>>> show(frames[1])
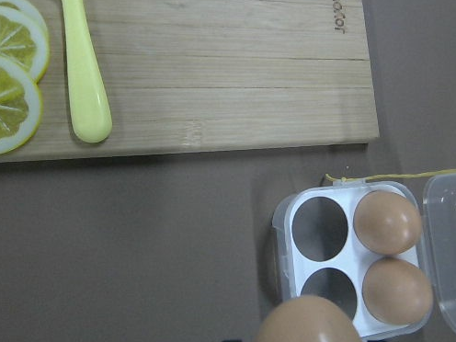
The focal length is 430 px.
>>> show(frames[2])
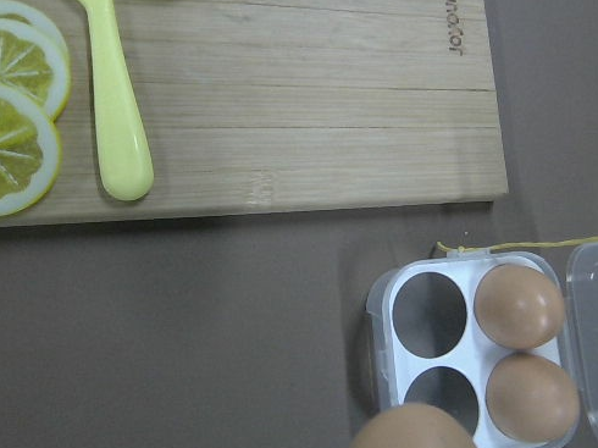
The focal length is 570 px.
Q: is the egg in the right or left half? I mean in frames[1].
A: right
